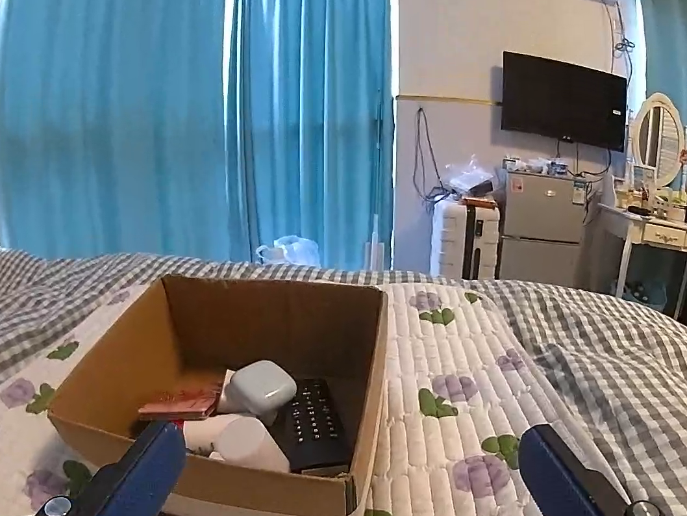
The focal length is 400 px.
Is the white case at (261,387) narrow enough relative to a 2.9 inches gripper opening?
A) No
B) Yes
B
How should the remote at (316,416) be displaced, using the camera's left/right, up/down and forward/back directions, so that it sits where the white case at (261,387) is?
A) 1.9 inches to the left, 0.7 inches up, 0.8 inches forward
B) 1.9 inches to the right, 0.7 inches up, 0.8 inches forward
A
